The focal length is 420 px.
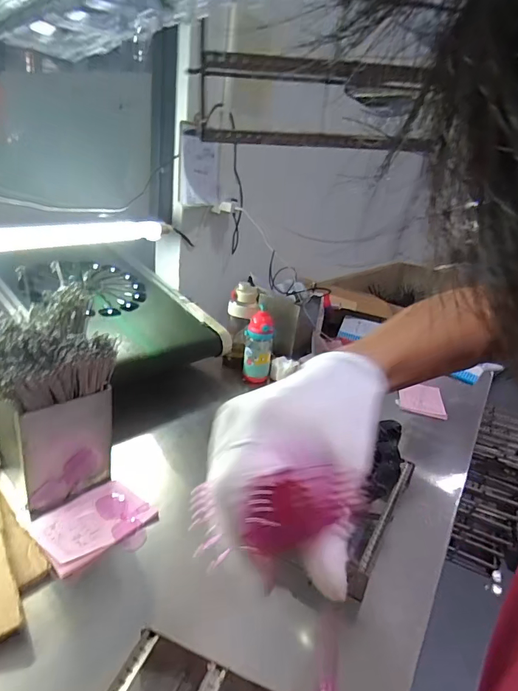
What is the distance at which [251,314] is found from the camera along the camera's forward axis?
1239 mm

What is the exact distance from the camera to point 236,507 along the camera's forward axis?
201 millimetres

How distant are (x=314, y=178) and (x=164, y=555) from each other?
1193 mm

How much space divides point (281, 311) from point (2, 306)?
0.763 m

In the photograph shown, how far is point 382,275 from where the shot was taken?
2371mm

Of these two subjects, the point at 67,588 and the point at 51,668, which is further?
the point at 67,588

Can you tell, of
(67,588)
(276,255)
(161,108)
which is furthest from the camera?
(276,255)

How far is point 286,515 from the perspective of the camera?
0.207 metres

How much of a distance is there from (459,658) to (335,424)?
174.2cm

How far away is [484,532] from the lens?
1.685 metres

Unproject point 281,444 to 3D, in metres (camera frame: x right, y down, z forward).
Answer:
(0.011, 0.050, 0.213)

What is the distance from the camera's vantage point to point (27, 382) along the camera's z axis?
0.601m

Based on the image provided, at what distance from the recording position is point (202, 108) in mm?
1232

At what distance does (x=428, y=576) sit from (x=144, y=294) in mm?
1017

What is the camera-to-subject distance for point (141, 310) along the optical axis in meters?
1.179

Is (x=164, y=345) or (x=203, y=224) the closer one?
(x=164, y=345)

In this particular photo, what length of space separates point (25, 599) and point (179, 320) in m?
0.779

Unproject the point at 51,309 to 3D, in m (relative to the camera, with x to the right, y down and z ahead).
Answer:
(-0.333, -0.058, 0.677)

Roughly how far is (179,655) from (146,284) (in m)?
1.018

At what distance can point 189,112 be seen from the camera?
3.845 feet

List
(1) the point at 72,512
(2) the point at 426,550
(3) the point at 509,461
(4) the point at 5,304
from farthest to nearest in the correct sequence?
(3) the point at 509,461 > (4) the point at 5,304 > (2) the point at 426,550 > (1) the point at 72,512

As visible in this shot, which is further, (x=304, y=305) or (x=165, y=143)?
(x=304, y=305)

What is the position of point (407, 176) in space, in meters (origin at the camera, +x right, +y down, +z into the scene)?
(0.468, -0.531, 1.329)
